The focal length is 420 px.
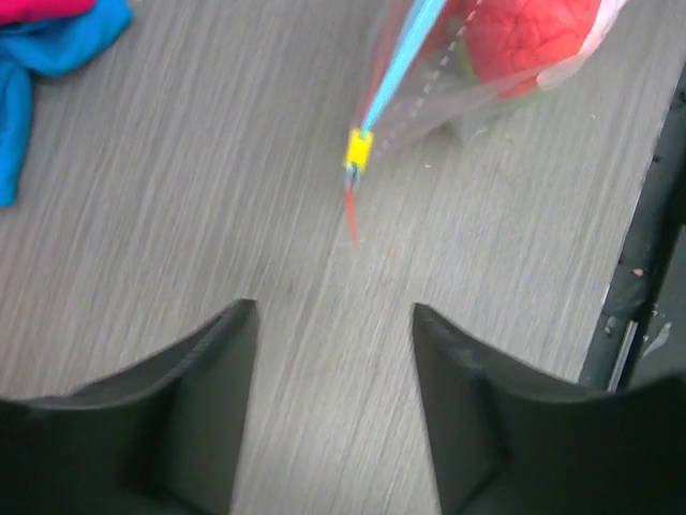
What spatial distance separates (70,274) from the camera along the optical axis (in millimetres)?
330

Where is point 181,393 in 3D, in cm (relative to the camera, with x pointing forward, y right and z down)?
(7.6, -3.0, 2.4)

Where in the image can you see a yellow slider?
(358, 150)

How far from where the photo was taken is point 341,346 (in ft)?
1.105

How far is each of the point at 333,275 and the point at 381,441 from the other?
139 millimetres

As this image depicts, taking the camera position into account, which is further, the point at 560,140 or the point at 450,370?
the point at 560,140

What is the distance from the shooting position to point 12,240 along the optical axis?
0.328 m

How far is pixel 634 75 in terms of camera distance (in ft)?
1.130

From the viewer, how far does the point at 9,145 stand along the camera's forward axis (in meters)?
0.308

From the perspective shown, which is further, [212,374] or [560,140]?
[560,140]

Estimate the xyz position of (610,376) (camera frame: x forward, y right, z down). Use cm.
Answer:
(35.1, 22.5, 9.8)

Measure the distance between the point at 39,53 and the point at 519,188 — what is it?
0.372 metres

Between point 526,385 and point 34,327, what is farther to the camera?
point 34,327

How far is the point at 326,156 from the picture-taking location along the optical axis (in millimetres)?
336

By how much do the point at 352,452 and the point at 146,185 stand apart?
0.269 metres

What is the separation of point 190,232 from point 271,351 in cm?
11.4

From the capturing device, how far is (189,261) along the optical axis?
1.093 feet

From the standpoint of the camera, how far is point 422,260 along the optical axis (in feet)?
1.112
